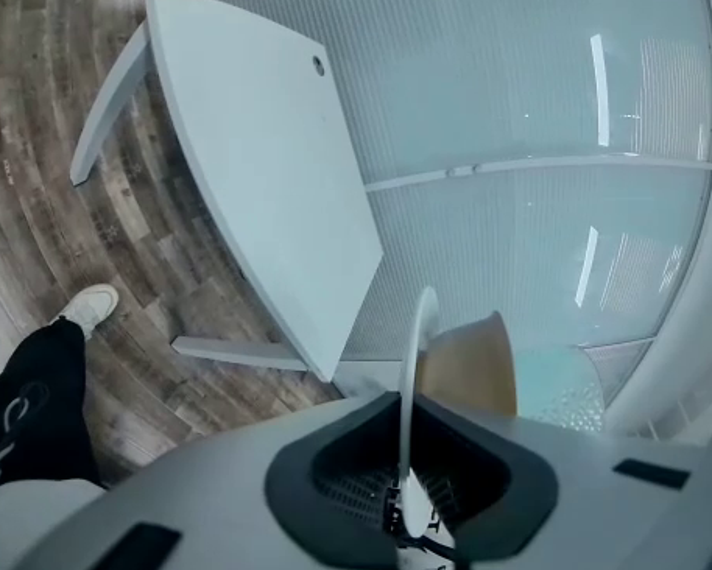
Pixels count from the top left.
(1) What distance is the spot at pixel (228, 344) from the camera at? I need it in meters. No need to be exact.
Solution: About 0.75m.
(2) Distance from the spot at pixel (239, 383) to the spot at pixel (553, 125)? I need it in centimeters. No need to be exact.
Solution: About 185cm.
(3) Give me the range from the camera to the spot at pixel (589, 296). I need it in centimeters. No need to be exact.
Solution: About 86cm.
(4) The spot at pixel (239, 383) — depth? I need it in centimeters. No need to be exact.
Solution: About 120cm.
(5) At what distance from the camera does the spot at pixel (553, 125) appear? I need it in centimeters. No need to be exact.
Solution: About 56cm.
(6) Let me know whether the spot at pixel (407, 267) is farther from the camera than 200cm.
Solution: No.
